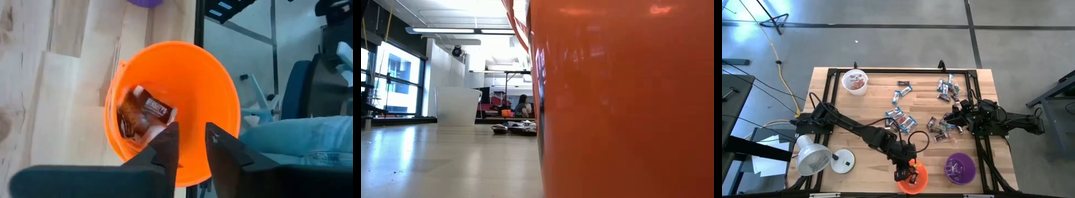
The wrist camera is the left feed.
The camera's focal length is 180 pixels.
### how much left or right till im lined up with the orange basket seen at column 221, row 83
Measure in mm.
right by 42mm

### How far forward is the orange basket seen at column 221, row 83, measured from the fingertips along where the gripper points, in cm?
approximately 11.4cm

